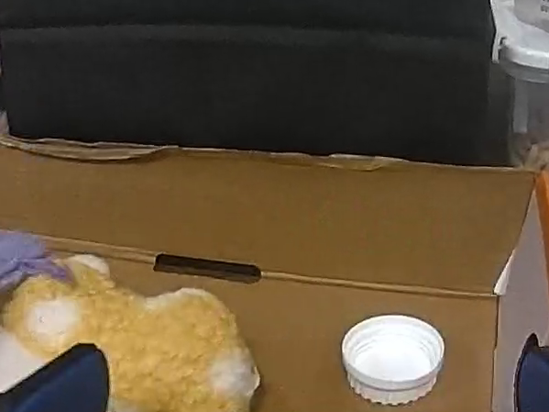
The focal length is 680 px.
Question: To crop away whatever lies beyond the white bottle cap at (394,361), on the side opposite the yellow plush toy, which edge of the image would you trim, right or left?
A) left
B) right
Answer: B) right

Question: Someone named the side of the white bottle cap at (394,361) that the yellow plush toy is on and got it right. Which side did they name, left or right?
A) right
B) left
Answer: B) left

